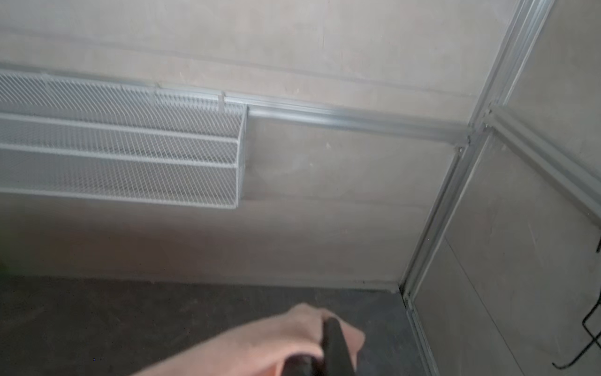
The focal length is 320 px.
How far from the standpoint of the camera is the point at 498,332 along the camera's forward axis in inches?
21.52

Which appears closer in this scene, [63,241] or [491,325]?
[491,325]

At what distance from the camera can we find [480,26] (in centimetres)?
48.5

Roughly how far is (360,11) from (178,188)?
39.9cm

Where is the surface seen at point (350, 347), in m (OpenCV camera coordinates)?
(0.033, 0.095, 0.214)

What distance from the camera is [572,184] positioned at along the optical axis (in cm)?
38.7

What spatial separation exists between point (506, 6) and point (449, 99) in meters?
0.164

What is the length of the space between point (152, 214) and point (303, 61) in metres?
0.433

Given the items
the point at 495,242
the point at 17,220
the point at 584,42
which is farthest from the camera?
the point at 17,220

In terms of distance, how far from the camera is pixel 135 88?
0.513 m

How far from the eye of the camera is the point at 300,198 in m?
0.679

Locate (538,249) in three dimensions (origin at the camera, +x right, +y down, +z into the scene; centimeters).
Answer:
(36.0, 8.5, 46.4)

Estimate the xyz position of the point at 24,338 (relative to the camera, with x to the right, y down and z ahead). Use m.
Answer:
(-0.490, 0.247, 0.629)

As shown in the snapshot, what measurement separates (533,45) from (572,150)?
18.3cm

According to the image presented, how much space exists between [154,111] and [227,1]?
20.0cm

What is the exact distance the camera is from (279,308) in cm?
73.5

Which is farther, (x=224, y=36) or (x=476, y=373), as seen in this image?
(x=476, y=373)

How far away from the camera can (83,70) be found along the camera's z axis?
1.680ft

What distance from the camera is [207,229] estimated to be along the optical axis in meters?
0.716

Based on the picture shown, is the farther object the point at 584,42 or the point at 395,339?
the point at 395,339

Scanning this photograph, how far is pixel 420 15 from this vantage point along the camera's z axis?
47.4 cm

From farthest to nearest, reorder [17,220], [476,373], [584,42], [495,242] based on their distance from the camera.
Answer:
[17,220]
[476,373]
[495,242]
[584,42]

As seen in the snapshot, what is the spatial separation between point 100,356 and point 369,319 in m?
0.526
